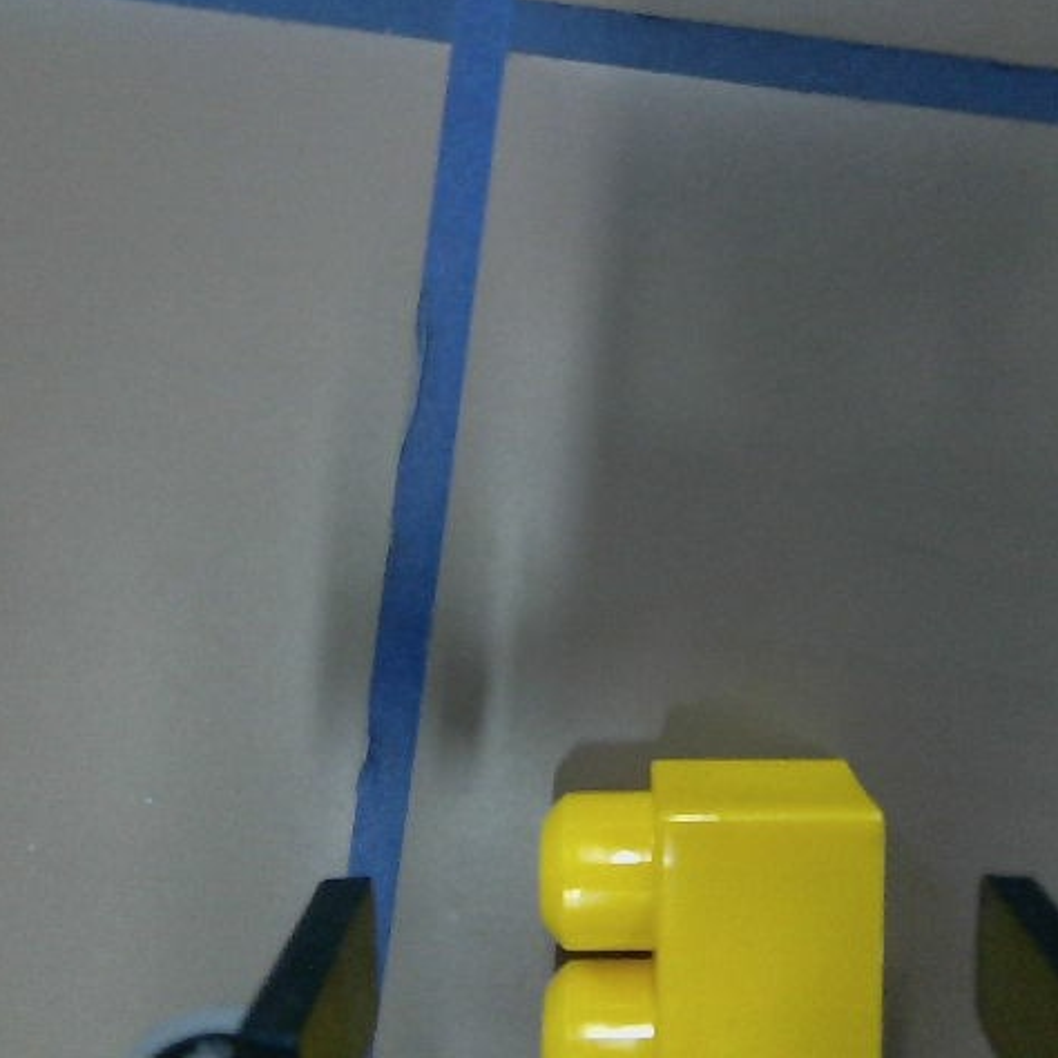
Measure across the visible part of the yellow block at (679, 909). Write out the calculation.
Real size ~ 5.7 cm
Opposite edges: (543, 909), (882, 909)
Apparent size = 882 - 543 = 339 px
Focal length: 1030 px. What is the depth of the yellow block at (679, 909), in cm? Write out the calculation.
Distance from the camera = focal length * real size / apparent size = 1030 * 5.7 / 339 = 17.3 cm
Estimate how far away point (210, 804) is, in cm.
20.1
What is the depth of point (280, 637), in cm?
19.9
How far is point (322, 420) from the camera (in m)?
0.196
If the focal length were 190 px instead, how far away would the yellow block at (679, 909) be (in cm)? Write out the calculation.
Distance from the camera = focal length * real size / apparent size = 190 * 5.7 / 339 = 3.2 cm
